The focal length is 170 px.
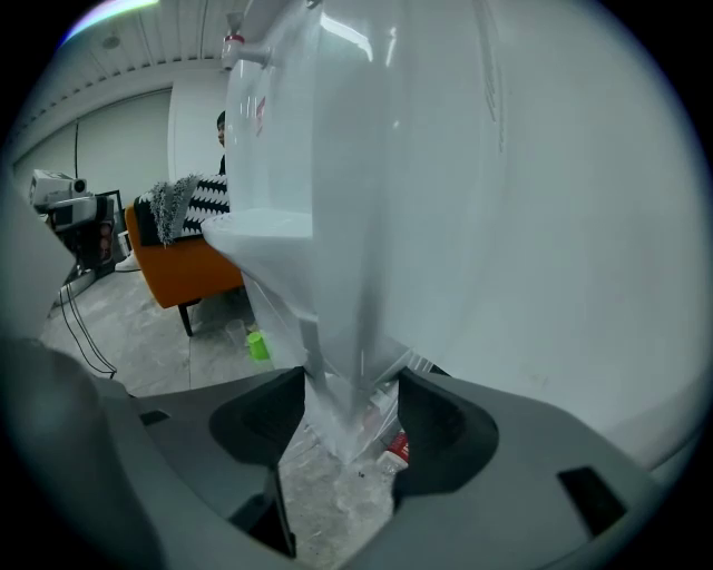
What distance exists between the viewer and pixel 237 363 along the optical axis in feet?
1.533

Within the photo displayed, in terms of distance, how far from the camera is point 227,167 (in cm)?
17.5

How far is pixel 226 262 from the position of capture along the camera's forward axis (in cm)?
52.2

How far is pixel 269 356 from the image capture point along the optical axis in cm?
50.8

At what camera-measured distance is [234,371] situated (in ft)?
1.449

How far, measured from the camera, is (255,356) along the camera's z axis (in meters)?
0.486

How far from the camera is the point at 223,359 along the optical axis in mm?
471

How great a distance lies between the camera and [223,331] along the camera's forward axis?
1.880 ft

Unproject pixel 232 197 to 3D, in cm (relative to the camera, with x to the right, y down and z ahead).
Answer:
(-17.8, -13.1, 19.7)

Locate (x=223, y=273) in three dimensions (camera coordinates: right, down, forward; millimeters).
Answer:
(-485, -51, 531)

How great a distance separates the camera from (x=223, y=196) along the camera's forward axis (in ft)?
1.337

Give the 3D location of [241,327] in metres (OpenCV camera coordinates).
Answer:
(-0.409, 0.148, 0.533)
